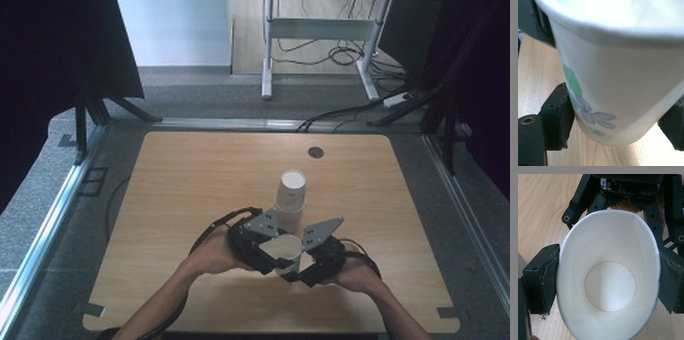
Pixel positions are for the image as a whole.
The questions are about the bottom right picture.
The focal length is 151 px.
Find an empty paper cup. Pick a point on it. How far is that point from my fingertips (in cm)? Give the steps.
Where the fingertips would meet: at (608, 266), depth ≈ 11.4 cm
Empty paper cup: at (609, 274), depth ≈ 13.0 cm
Forward = object depth - fingertip depth = 13.0 - 11.4 = 1.6 cm
Right of the fingertips ≈ 0.3 cm
Down from the fingertips ≈ 0.8 cm
Total distance = √(forward² + right² + down²) = √(1.6² + 0.3² + 0.8²) = 1.8 cm
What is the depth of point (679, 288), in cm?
7.5
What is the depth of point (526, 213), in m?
0.301
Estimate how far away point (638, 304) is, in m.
0.100
